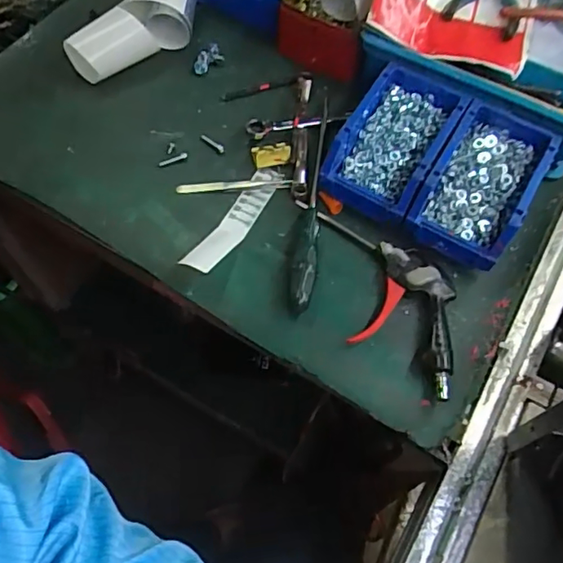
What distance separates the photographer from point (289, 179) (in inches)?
25.21

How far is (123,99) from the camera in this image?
692 mm

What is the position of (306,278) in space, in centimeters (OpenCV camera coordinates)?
(2.4, -0.3, 54.9)

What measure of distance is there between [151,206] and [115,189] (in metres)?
0.05

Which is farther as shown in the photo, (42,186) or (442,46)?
(442,46)

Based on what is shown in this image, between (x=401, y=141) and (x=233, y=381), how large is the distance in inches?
21.67

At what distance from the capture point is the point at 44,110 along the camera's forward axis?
26.86 inches

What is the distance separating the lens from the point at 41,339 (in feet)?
3.50

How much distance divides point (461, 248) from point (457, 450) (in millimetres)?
199

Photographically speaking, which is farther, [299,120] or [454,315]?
[299,120]

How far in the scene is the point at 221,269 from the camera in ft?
1.90

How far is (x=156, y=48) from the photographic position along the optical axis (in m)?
0.73

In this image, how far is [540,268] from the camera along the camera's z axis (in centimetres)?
61.9

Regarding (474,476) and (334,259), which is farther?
(334,259)

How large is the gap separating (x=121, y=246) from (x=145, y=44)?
29.0 centimetres

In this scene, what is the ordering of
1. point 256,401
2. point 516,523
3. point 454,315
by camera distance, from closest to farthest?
point 516,523 → point 454,315 → point 256,401

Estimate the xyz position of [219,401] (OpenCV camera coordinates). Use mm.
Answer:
(-112, 217, 1010)

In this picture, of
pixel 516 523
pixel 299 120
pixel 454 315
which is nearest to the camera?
pixel 516 523

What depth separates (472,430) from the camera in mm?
537

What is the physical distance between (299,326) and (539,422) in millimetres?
228

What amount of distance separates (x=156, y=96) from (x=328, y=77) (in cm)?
21.9

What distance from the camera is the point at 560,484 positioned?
494 mm

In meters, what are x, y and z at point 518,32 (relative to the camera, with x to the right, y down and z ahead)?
(0.283, -0.297, 0.669)
